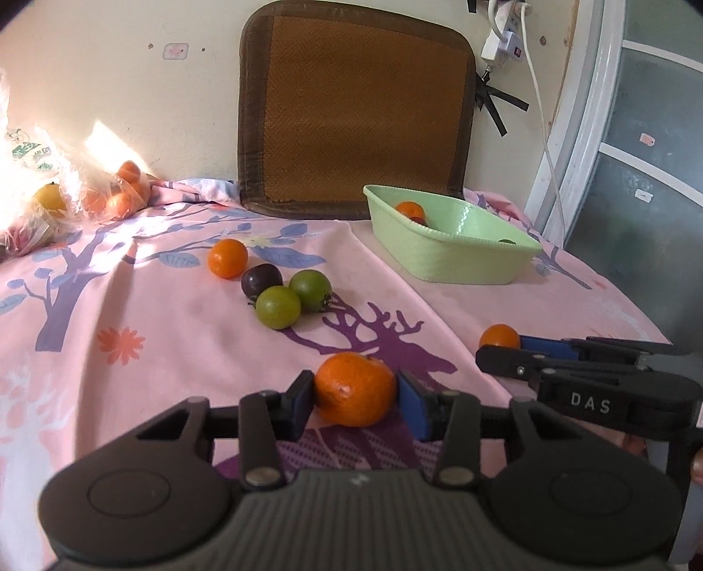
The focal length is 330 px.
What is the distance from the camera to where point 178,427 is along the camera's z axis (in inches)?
3.08

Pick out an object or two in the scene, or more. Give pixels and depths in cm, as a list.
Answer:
- orange tomato (227, 258): 23.0 cm
- mandarin (355, 388): 13.1 cm
- dark fruit (261, 280): 21.4 cm

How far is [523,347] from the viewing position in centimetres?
21.3

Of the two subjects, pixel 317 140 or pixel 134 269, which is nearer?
pixel 134 269

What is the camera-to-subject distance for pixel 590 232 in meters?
0.578

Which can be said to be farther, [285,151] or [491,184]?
[491,184]

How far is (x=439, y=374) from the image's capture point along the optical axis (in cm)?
19.9

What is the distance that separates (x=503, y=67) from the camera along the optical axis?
1.529 feet

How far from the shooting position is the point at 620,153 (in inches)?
17.98

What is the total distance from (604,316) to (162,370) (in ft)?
1.511

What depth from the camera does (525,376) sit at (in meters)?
0.171

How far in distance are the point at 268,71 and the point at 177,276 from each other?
0.316 metres

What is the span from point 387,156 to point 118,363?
464 mm

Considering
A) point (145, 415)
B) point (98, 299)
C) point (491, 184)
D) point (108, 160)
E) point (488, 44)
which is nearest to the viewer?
point (145, 415)

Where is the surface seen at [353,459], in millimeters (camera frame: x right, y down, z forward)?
(-3, 72, 139)

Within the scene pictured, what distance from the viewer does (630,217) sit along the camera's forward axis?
18.79 inches

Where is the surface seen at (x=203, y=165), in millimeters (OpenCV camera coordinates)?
(-224, -197, 403)

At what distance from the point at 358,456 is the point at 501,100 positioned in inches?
25.93
